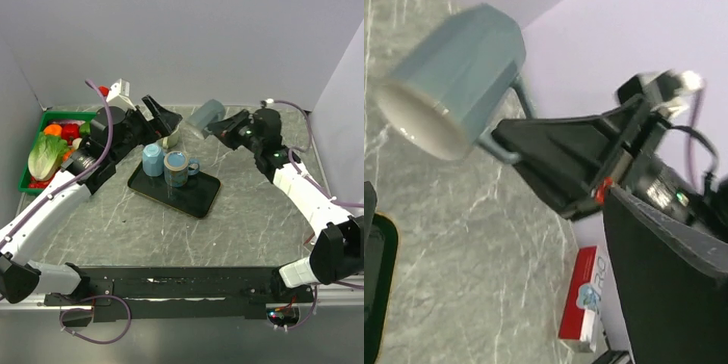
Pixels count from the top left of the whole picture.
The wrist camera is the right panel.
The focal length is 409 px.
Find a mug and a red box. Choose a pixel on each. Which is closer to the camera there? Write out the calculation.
Mug: pixel (458, 86), depth ~ 27.4 cm
Red box: pixel (586, 300), depth ~ 69.8 cm
Depths: 27.4 < 69.8
Answer: mug
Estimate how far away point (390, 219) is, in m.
0.508
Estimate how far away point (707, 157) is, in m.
0.680
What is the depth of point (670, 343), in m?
0.089
